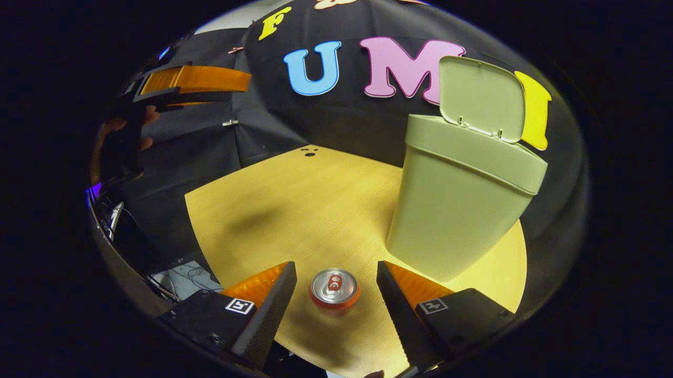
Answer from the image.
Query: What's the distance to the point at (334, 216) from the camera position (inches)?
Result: 16.2 inches
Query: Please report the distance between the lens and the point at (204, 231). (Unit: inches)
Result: 13.1 inches
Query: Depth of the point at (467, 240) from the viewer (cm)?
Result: 18.4 centimetres
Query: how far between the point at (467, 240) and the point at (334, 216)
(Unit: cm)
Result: 30.4 centimetres
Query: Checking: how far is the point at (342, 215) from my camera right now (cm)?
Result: 41.7 centimetres
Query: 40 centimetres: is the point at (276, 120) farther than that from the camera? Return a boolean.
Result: true
